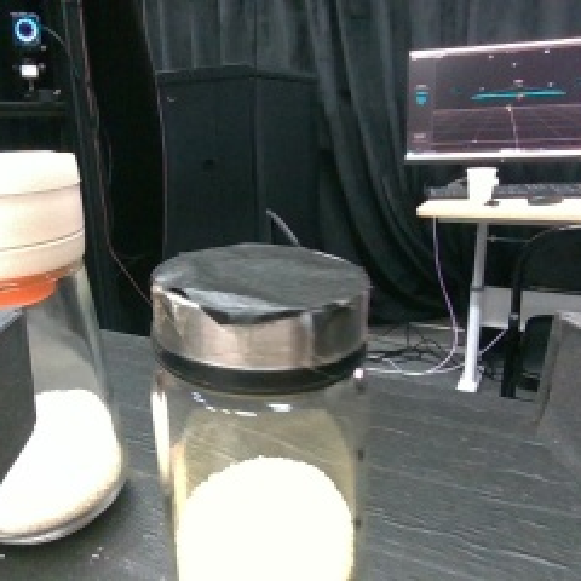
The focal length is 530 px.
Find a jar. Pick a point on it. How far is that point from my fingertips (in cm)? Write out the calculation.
Where the fingertips would meet: pixel (275, 320), depth ≈ 11.2 cm
Jar: pixel (257, 303), depth ≈ 11.2 cm
Forward = object depth − fingertip depth = 11.2 − 11.2 = 0.0 cm
Right of the fingertips ≈ -0.4 cm
Down from the fingertips ≈ -0.4 cm
Total distance = √(forward² + right² + down²) = √(0.0² + (-0.4)² + (-0.4)²) = 0.6 cm
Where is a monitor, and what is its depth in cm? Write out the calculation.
Position in the image: (507, 102)
Edges: (510, 45), (519, 158)
Size in pixels = √((519 − 510)² + (158 − 45)²) = 113 px
True size ≈ 34.5 cm
Depth = focal length × true size ÷ size in pixels = 530 × 34.5 ÷ 113 = 161.8 cm
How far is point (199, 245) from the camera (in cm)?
176.1
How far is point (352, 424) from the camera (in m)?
0.13
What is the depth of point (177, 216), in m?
1.76
